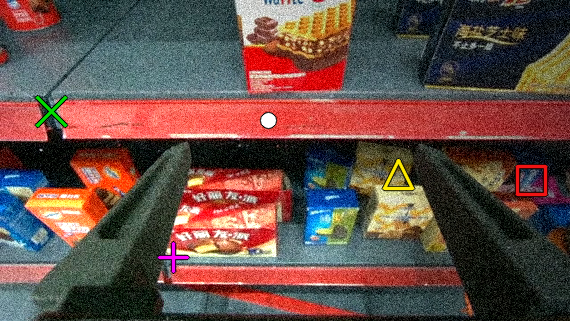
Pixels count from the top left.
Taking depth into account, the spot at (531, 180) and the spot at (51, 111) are 0.766 meters apart.
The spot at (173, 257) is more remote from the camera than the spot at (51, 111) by 0.281 meters.
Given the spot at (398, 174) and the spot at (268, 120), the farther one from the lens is the spot at (398, 174).
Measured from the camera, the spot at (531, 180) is 0.566 meters away.
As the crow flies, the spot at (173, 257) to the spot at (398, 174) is 0.466 meters.
